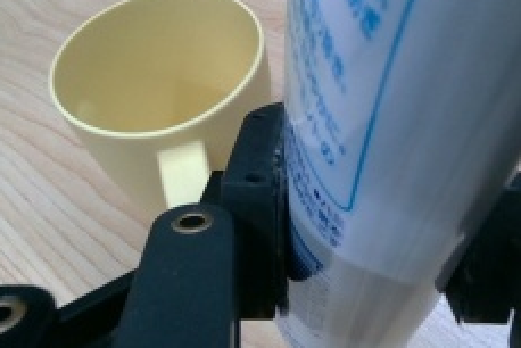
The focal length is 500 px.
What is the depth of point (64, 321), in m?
0.063
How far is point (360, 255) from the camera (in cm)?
6.9
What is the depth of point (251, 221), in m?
0.078
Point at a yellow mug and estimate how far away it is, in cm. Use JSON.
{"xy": [160, 67], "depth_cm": 24.4}
